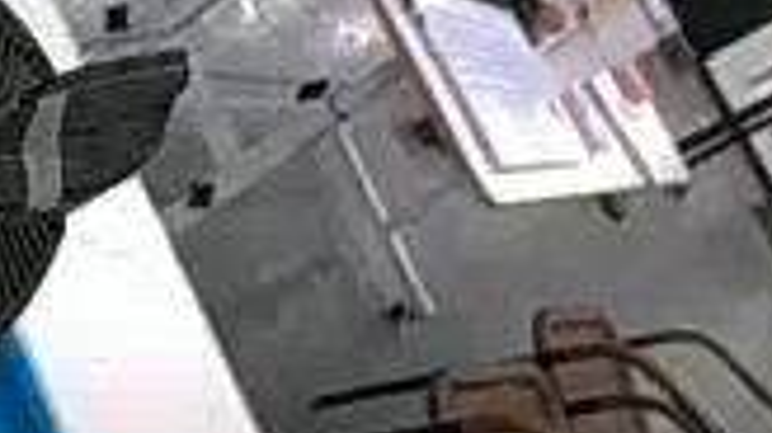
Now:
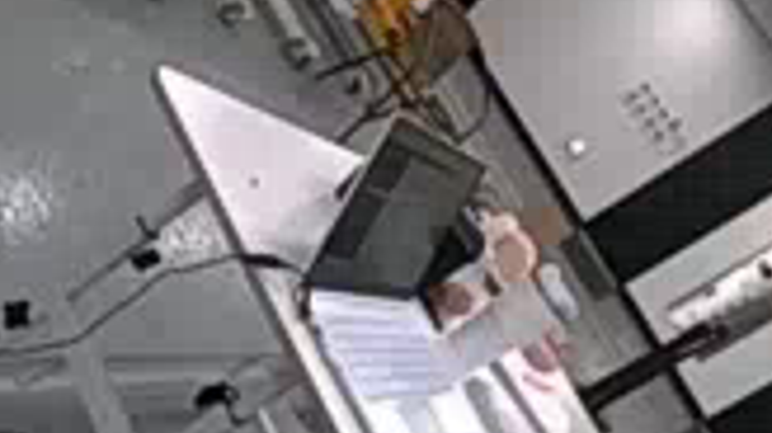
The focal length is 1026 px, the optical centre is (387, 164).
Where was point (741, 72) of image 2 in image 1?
out of view
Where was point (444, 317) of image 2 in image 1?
[539, 32]
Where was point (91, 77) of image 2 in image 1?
out of view
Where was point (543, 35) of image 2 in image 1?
out of view
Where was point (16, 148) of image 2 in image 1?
out of view
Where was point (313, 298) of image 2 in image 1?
out of view
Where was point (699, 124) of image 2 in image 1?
out of view
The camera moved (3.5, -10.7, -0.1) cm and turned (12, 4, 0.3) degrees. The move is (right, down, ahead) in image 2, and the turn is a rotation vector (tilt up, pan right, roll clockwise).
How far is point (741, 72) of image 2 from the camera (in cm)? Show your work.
Same point in image 1: out of view, so can't triangulate
Estimated depth ≈ 775.1 cm
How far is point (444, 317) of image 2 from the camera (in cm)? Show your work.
Same point in image 1: (539, 32)
Lens distortion: small
With the camera's turn undone = (539, 32) rotated by (-12, -4, -0.3) degrees = (465, 247)
Parallax in y = 247 - 317 = -70 px
Pixels from centre = 247 - 164 = 83 px
Depth = (focal length · move down - pixels from centre · move ahead) / parallax = (1026 · (-10.7) - 83 · (-0.1)) / (-70) = (-10978.2 - (-8.3)) / (-70) = -10969.9 / (-70) = 156.7 cm
